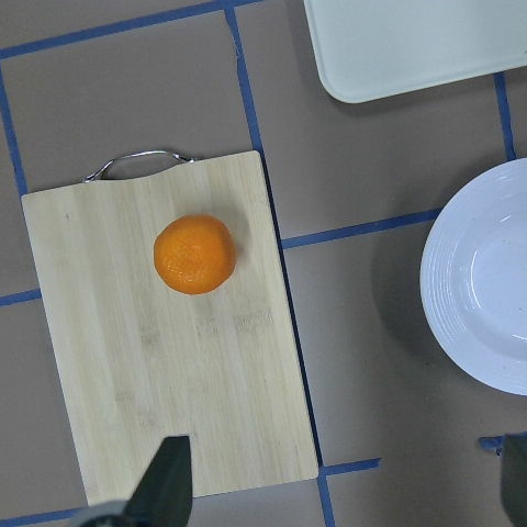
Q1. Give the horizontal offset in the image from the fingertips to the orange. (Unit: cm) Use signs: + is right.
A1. -10.7

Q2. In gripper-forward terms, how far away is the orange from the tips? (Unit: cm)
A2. 27.6

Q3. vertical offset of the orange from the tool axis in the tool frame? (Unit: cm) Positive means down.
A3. -4.0

